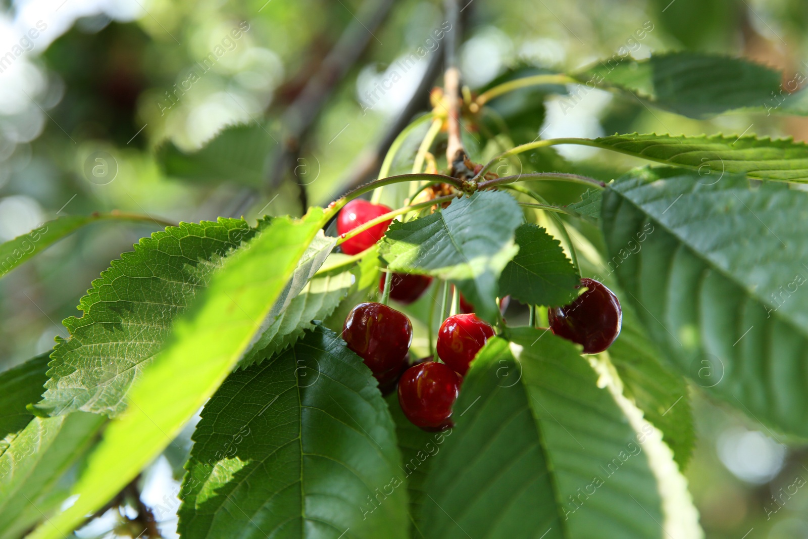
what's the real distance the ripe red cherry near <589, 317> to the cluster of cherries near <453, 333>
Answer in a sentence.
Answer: The ripe red cherry near <589, 317> and the cluster of cherries near <453, 333> are 3.9 centimeters apart.
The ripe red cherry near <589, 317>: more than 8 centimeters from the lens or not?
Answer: Yes
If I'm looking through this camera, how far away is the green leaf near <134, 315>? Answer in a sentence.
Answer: Along the camera's viewing axis, the green leaf near <134, 315> is 18.9 centimeters out.
